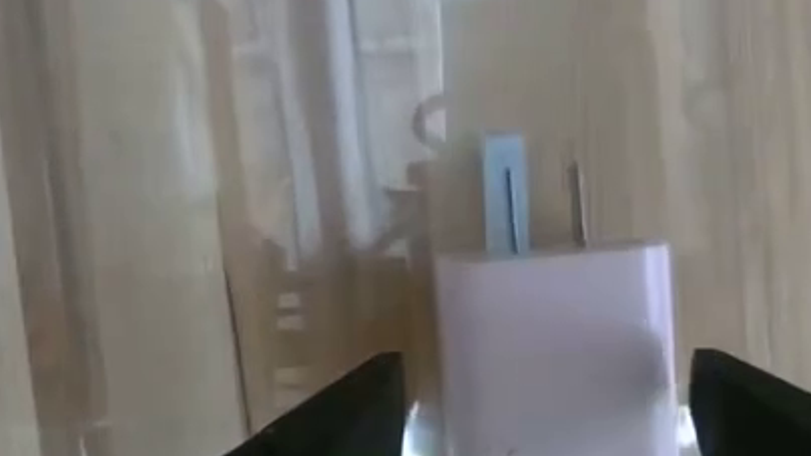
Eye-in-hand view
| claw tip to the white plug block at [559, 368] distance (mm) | 7 |
